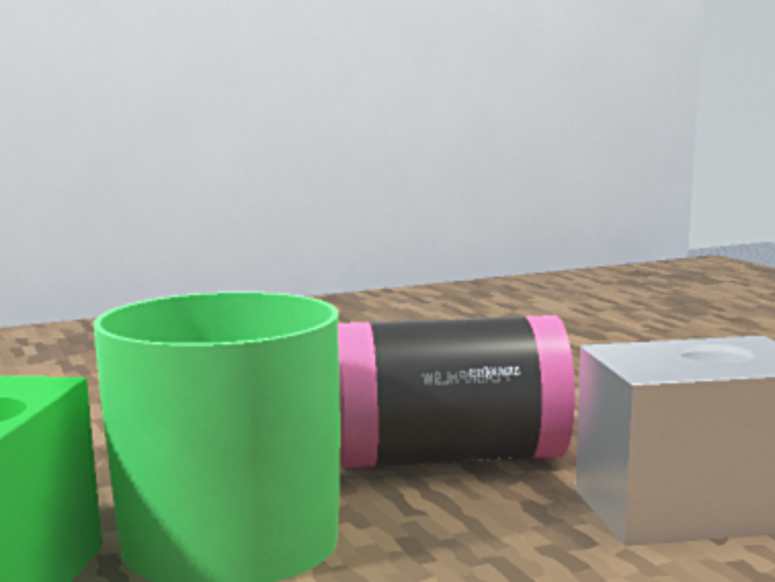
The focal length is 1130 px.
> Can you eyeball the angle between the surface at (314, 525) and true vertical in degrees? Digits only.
3
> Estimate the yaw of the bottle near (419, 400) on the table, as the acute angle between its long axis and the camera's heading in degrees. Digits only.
84
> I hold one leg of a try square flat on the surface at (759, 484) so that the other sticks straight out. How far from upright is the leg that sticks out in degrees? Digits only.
90
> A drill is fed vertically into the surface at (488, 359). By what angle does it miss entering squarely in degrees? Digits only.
50
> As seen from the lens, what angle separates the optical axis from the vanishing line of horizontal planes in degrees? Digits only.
11
